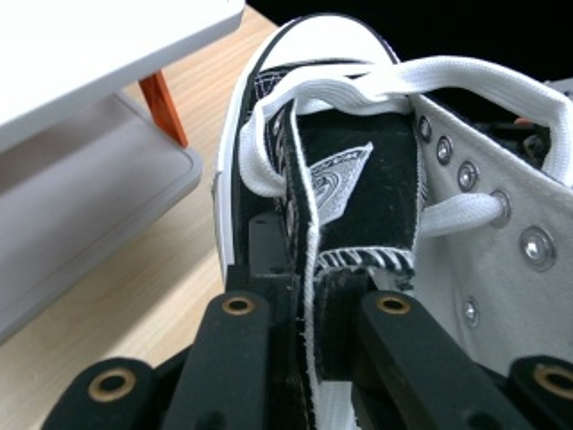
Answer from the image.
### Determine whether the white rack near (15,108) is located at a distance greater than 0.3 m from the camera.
no

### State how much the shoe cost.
Can't tell from the photo.

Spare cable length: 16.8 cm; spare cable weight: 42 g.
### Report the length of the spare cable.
The spare cable is 16.8 cm long.

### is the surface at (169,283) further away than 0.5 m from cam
no

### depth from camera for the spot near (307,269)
0.081 m

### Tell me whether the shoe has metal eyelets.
Yes, the shoe has metal eyelets.

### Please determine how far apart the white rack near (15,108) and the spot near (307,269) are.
0.147 m

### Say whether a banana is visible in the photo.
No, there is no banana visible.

